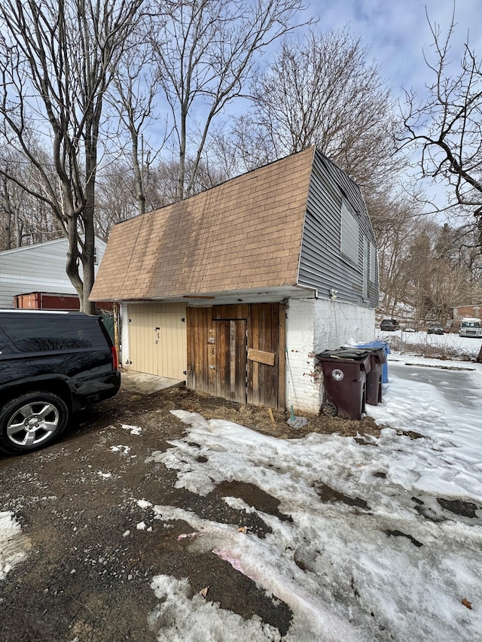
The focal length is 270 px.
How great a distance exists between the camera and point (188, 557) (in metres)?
2.04

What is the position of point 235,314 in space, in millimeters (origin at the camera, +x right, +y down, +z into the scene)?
(-125, -133, 5922)

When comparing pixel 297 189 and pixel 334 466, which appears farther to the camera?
pixel 297 189

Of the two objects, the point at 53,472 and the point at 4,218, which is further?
the point at 4,218

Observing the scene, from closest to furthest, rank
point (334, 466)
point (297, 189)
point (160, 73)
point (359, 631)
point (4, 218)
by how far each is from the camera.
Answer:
point (359, 631)
point (334, 466)
point (297, 189)
point (160, 73)
point (4, 218)

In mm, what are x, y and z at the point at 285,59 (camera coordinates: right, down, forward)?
(2093, -12416, 12734)

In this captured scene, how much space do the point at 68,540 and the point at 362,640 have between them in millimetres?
2224

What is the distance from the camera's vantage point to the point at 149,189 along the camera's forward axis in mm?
16875

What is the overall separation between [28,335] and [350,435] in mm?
4986

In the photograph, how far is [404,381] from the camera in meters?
7.95

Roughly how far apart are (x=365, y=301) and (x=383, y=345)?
2346mm

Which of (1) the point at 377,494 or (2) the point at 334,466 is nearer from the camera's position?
(1) the point at 377,494

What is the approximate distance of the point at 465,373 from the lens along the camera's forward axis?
30.7 ft

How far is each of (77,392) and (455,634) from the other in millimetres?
4473

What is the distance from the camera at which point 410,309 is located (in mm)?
28578

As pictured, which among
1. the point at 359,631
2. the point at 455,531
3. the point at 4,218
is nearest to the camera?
the point at 359,631

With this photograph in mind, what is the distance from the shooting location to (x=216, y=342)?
626 cm

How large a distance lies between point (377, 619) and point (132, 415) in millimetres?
4357

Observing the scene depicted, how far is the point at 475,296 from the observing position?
24.5m

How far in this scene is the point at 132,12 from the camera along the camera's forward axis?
6961 millimetres

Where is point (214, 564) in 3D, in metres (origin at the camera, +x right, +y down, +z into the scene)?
(-0.20, 1.81, 1.99)

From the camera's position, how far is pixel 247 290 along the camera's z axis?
475 centimetres

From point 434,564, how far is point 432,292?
25.6m
